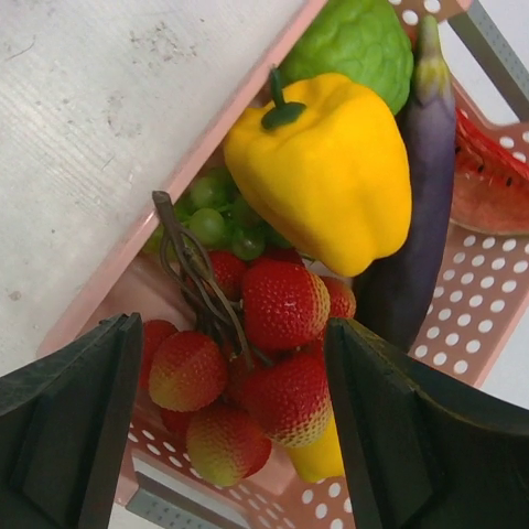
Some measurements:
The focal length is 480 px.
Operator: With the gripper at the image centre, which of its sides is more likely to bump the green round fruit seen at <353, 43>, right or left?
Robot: right
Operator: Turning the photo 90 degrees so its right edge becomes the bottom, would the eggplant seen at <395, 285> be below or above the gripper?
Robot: below
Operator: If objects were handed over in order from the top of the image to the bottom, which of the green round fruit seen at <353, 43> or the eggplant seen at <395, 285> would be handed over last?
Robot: the eggplant
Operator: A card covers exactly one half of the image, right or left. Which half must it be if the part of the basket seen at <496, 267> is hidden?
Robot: right
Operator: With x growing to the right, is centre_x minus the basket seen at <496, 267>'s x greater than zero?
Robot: no
